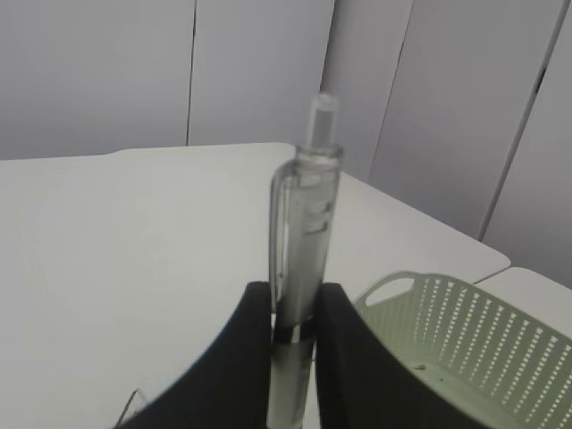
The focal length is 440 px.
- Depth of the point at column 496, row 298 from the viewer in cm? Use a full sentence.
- The point at column 496, row 298 lies at roughly 39.1 cm from the camera.
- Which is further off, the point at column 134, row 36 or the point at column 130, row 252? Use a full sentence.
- As for the point at column 134, row 36 and the point at column 130, row 252, the farther away is the point at column 134, row 36.
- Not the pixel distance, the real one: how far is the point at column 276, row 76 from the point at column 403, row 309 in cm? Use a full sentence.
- The straight-line distance between the point at column 276, row 76 and the point at column 403, row 309 is 82.8 cm.
